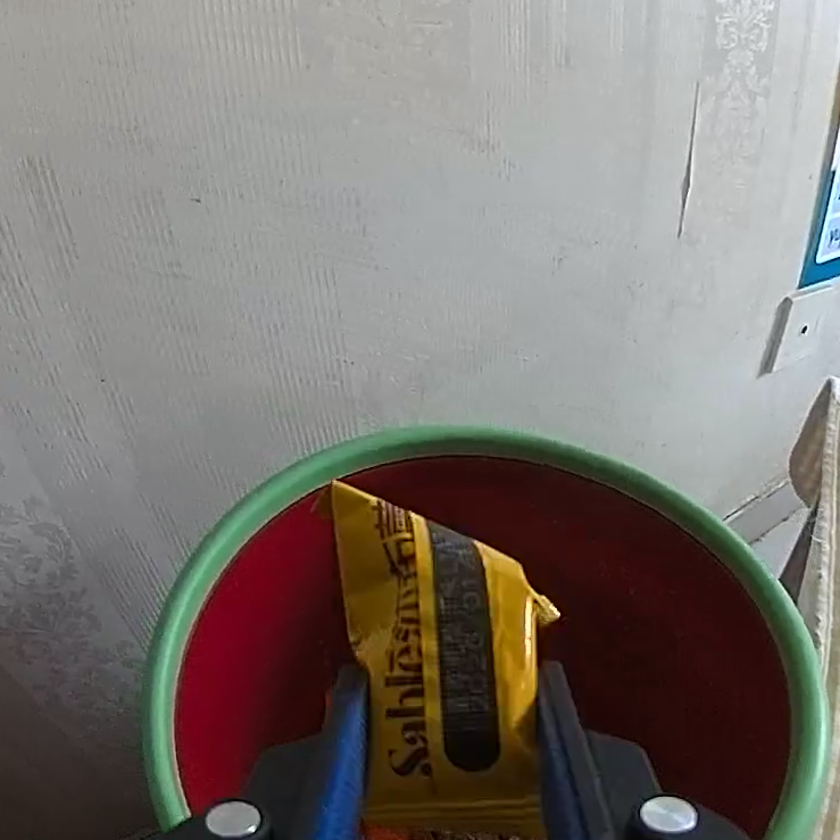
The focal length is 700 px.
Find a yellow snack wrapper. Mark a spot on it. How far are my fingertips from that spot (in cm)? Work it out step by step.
Where the fingertips would meet: at (452, 693), depth ≈ 13.1 cm
Yellow snack wrapper: at (442, 620), depth ≈ 11.4 cm
Ahead = object depth - fingertip depth = 11.4 - 13.1 = -1.7 cm
Right of the fingertips ≈ -0.2 cm
Down from the fingertips ≈ -1.7 cm
Distance = √(ahead² + right² + down²) = √((-1.7)² + (-0.2)² + (-1.7)²) = 2.4 cm
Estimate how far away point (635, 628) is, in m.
0.33
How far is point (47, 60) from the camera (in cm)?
19.1
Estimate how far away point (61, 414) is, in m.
0.29
